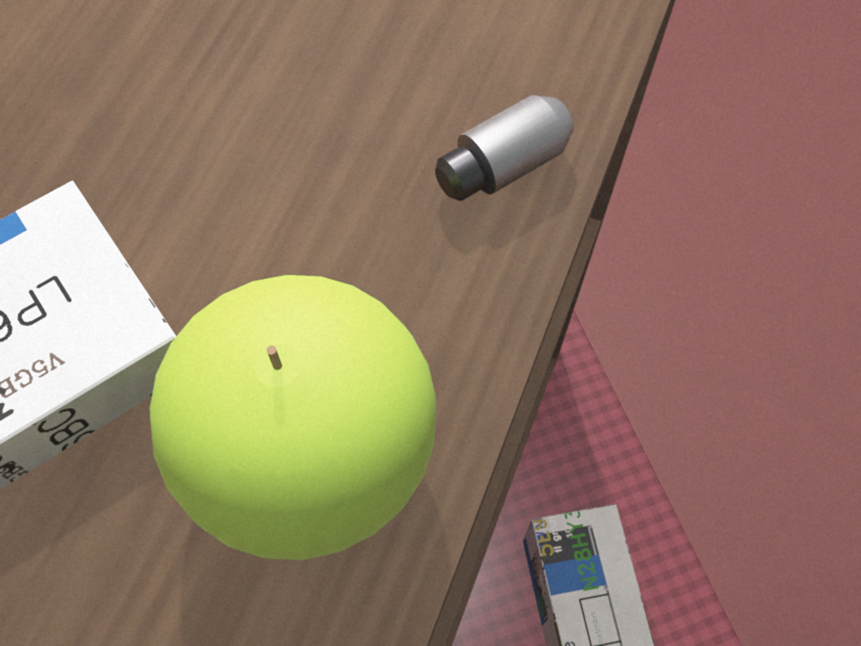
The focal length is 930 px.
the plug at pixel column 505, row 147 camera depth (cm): 32.5
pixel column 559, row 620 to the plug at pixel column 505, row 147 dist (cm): 44.7
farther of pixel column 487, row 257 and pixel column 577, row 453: pixel column 577, row 453
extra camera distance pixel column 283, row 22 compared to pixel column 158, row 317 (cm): 8.7
